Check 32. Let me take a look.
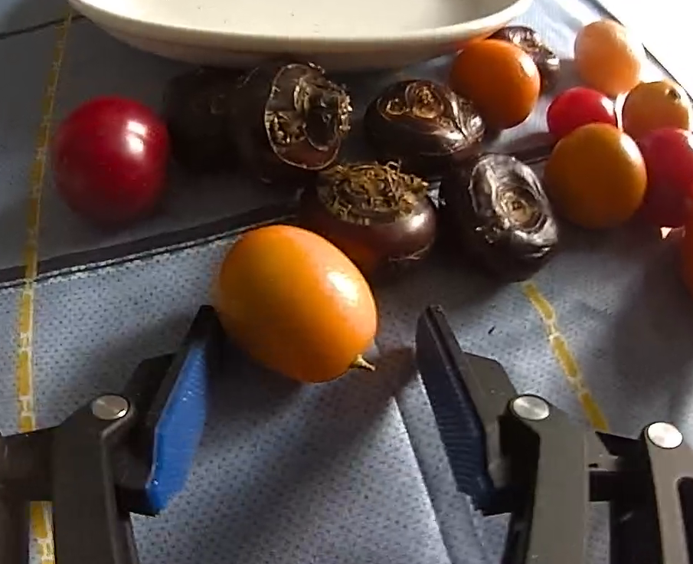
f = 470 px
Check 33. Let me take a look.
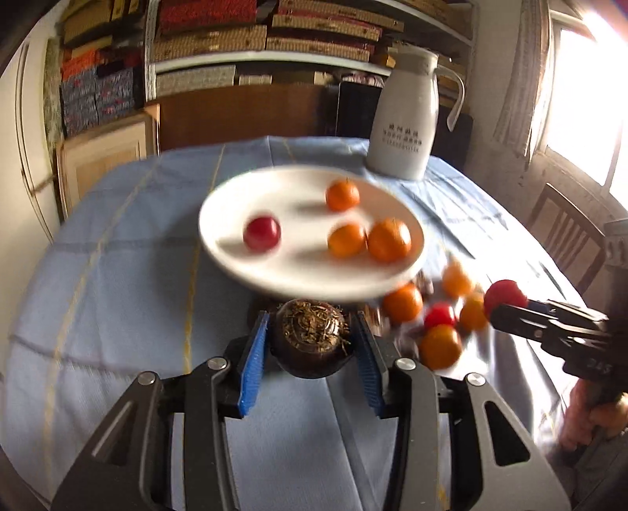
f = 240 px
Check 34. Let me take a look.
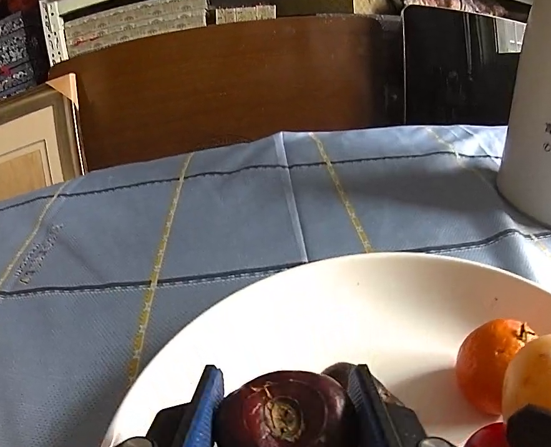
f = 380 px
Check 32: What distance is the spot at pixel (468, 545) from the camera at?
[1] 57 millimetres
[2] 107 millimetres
[2] 107 millimetres
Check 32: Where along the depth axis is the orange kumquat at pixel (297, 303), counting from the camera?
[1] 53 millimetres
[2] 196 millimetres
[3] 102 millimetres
[3] 102 millimetres
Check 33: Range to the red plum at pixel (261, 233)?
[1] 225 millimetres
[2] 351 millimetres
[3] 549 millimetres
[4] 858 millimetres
[1] 225 millimetres
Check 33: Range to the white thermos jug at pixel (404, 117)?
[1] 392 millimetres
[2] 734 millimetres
[1] 392 millimetres
